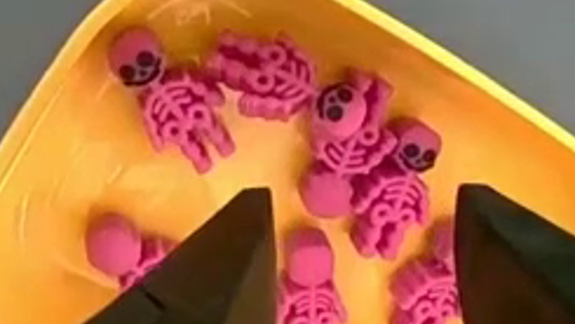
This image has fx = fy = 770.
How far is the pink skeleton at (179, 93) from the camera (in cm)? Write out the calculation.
Actual size ≈ 1.5 cm
Edges: (141, 113), (206, 80)
Size in pixels = √((206 − 141)² + (113 − 80)²) = 73 px
Distance from the camera = focal length × actual size / size in pixels = 770 × 1.5 / 73 = 15.8 cm
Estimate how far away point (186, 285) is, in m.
0.075
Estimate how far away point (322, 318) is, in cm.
18.7
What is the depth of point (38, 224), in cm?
16.7
